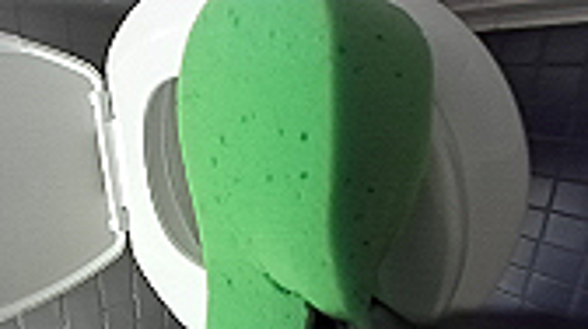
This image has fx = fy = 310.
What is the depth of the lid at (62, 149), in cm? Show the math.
True size ~ 32.0 cm
Endpoints: (62, 292), (63, 57)
Size in pixels = sqrt((63 - 62)**2 + (292 - 57)**2) = 235 px
Depth = focal length * true size / size in pixels = 310 * 32.0 / 235 = 42.2 cm
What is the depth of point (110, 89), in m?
0.423
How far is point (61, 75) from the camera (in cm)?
40.9
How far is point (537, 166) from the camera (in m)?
0.431
